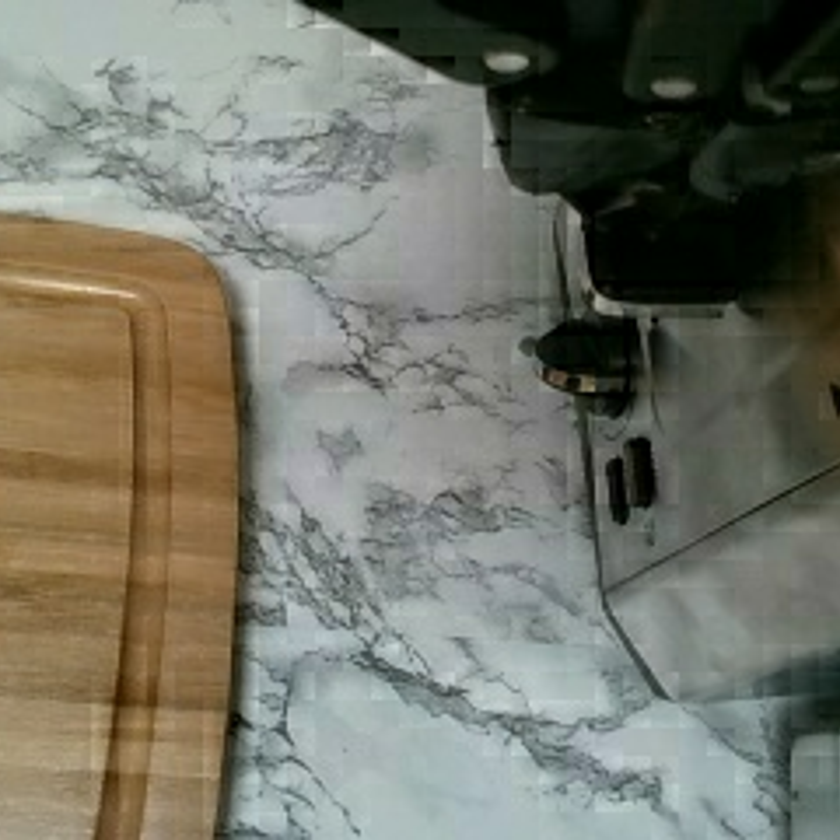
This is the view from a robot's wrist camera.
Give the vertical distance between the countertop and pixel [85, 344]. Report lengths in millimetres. 18 mm
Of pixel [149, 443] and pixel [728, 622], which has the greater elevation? pixel [728, 622]
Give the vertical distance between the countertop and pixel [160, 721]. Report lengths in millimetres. 19 mm
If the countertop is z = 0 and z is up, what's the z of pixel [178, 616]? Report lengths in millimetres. 18 mm
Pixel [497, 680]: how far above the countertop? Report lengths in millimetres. 0 mm
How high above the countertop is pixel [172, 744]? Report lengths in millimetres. 19 mm
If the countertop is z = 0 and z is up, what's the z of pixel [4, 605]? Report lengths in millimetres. 19 mm
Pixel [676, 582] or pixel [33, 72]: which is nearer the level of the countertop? pixel [33, 72]
